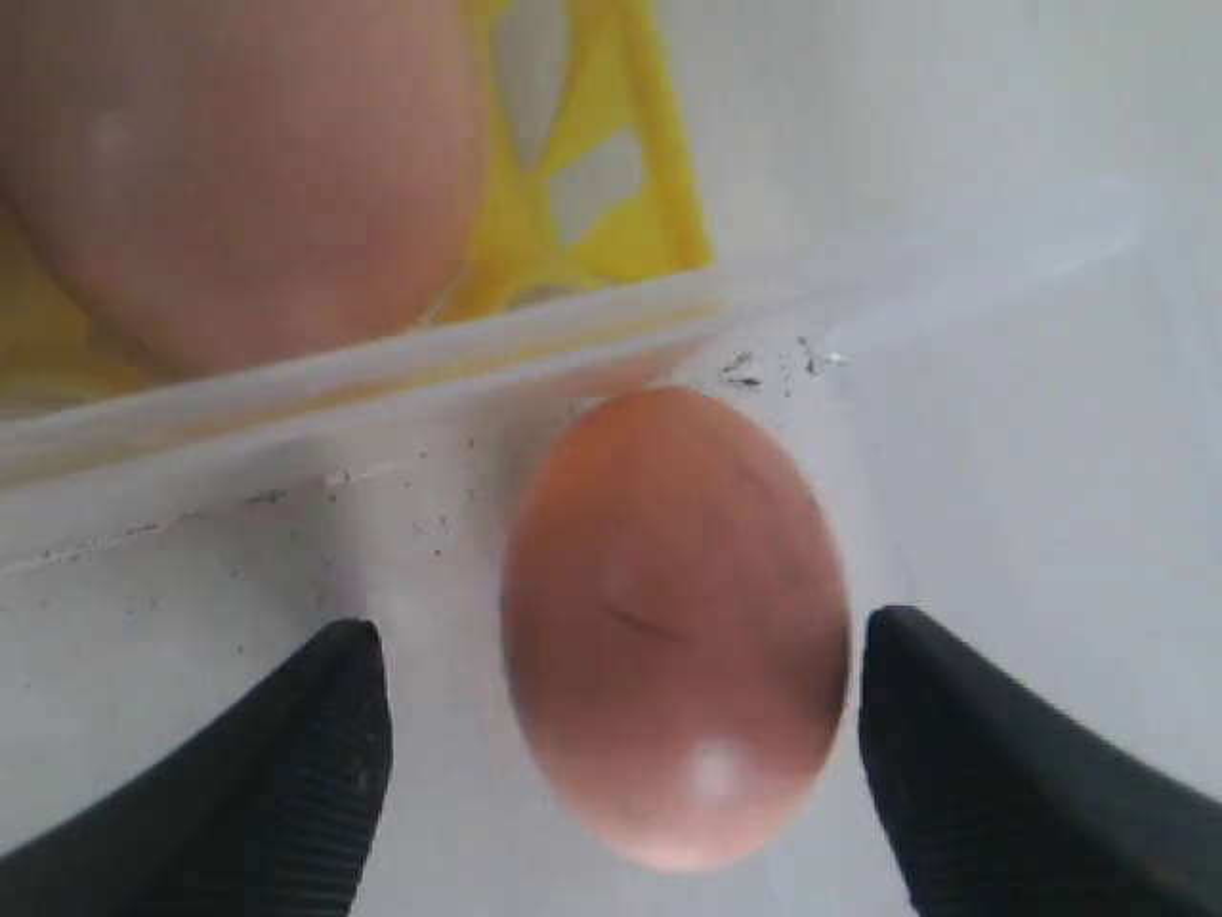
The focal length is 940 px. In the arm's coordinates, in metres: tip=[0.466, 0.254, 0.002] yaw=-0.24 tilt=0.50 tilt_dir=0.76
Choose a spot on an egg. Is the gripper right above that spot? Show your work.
Egg: at (673, 619)
Where the gripper would land: (620, 685)
Error right in the image: about -0.002 m
Error up in the image: about 0.012 m
Image right, in the arm's axes = (cos(yaw), sin(yaw)) = (cos(-0.24), sin(-0.24)) = (0.971, -0.238)
Image up, in the arm's axes = (-sin(yaw), cos(yaw)) = (0.238, 0.971)
Move = error right * image right + error up * image up = -0.002 * (0.971, -0.238) + 0.012 * (0.238, 0.971) = (0.001, 0.012) m
New position = tip + move = (0.466, 0.254) + (0.001, 0.012) = (0.467, 0.266) m
Distance to move = sqrt(0.001^2 + 0.012^2) = 0.012 m
Lined up (within 0.02 m)? 0.012 < 0.02, so yes
